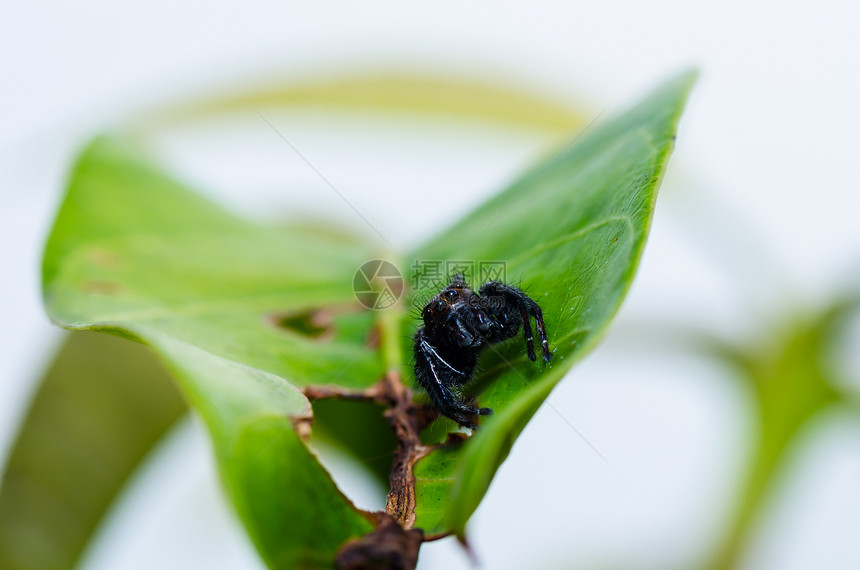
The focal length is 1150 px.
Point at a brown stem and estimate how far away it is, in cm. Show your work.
Location: (402, 478)
Edges: (386, 374), (392, 568)
Apparent size = √((392 − 386)² + (568 − 374)²) = 194 px
Actual size ≈ 1.1 cm
Depth = focal length × actual size ÷ apparent size = 1150 × 1.1 ÷ 194 = 6.5 cm
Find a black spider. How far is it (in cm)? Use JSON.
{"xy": [468, 337], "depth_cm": 7.9}
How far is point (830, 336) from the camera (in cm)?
11.9
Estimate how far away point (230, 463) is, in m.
0.057
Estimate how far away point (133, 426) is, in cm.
11.3
